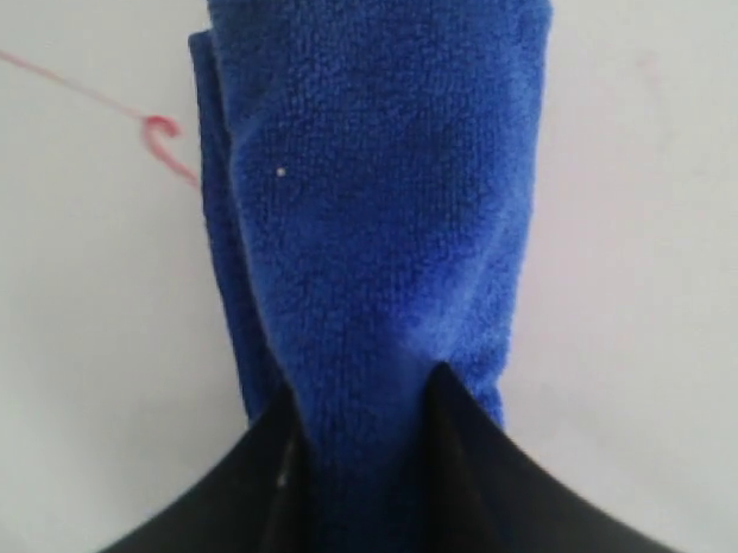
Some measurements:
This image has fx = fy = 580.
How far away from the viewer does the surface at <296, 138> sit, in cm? 9.6 centimeters
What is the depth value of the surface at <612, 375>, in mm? 150 millimeters
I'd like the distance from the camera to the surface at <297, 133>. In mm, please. 96 millimeters
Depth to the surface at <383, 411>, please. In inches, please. 3.6 inches
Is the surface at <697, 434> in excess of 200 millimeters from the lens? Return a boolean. false
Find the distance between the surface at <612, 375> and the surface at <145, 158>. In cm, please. 12.8 centimeters
